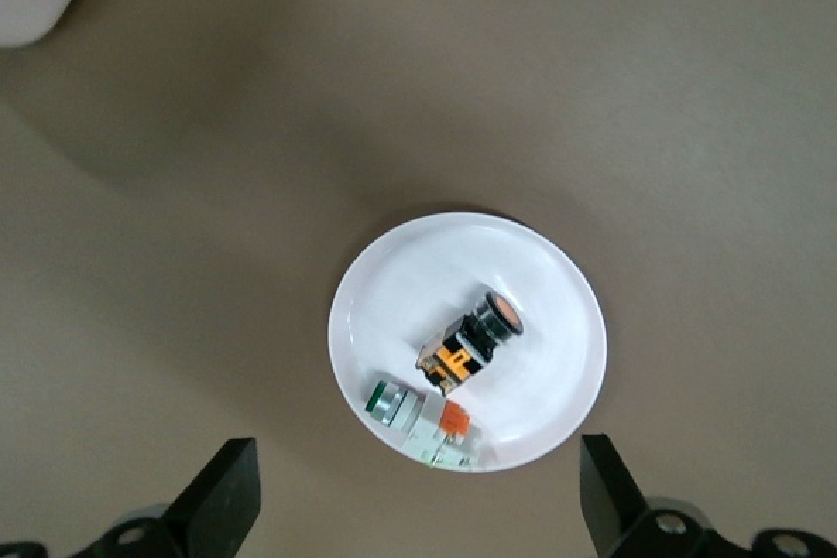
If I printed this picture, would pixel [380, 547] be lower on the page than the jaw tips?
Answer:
yes
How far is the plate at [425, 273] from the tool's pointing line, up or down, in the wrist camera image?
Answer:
1.9 cm up
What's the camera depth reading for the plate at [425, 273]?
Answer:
36.1 cm
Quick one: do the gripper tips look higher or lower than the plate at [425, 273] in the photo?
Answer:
lower
